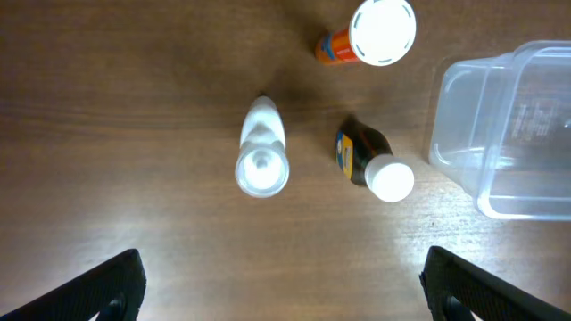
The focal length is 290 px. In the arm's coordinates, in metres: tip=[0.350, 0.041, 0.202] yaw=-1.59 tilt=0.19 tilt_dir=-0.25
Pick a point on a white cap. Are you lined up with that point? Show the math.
White cap: pixel (384, 21)
Spot straight below the gripper: (279, 186)
Gap right in the picture ≈ 0.052 m
Gap up in the picture ≈ 0.088 m
Picture right, in the arm's axes = (cos(yaw), sin(yaw)) = (cos(-1.59), sin(-1.59)) = (-0.019, -1.000)
Picture up, in the arm's axes = (-sin(yaw), cos(yaw)) = (1.000, -0.019)
Move = gap right × picture right + gap up × picture up = 0.052 × (-0.019, -1.000) + 0.088 × (1.000, -0.019) = (0.087, -0.054) m
Target = tip + move = (0.350, 0.041) + (0.087, -0.054) = (0.437, -0.013) m
Distance to move = √(0.087² + (-0.054)²) = 0.102 m
Lined up (within 0.02 m)? 0.102 ≥ 0.02, so no
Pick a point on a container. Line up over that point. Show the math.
Container: pixel (518, 128)
Spot straight below the gripper: (279, 186)
Gap right in the picture ≈ 0.263 m
Gap up in the picture ≈ 0.012 m
Picture right, in the arm's axes = (cos(yaw), sin(yaw)) = (cos(-1.59), sin(-1.59)) = (-0.019, -1.000)
Picture up, in the arm's axes = (-sin(yaw), cos(yaw)) = (1.000, -0.019)
Move = gap right × picture right + gap up × picture up = 0.263 × (-0.019, -1.000) + 0.012 × (1.000, -0.019) = (0.007, -0.263) m
Target = tip + move = (0.350, 0.041) + (0.007, -0.263) = (0.357, -0.222) m
Distance to move = √(0.007² + (-0.263)²) = 0.263 m
Lined up already (within 0.02 m)? 0.263 ≥ 0.02, so no
